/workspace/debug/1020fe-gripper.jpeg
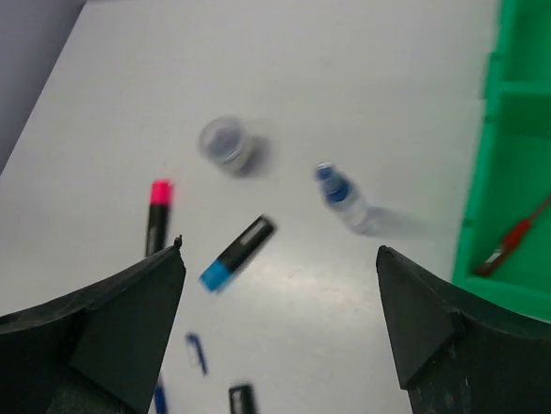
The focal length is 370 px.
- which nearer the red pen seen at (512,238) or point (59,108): red pen seen at (512,238)
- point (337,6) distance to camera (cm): 49.1
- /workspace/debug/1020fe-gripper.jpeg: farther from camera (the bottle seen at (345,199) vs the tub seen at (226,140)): tub
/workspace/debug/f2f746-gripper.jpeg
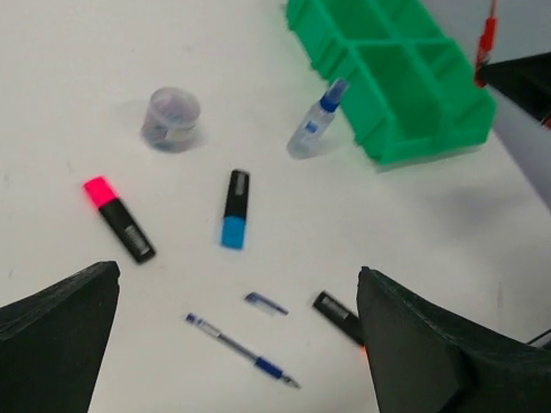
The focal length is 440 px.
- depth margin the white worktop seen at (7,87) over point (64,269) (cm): 7.4
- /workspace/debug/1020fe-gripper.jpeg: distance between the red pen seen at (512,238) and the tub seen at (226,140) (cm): 30.8
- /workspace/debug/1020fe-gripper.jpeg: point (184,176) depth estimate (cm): 50.7
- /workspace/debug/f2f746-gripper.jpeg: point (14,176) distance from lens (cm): 44.1
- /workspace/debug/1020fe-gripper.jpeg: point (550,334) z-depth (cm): 6.1
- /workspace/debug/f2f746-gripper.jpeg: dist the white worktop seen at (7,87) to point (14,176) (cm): 12.0
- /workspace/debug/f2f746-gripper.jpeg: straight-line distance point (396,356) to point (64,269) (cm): 38.8
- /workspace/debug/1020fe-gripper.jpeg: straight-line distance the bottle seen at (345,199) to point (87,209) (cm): 43.1
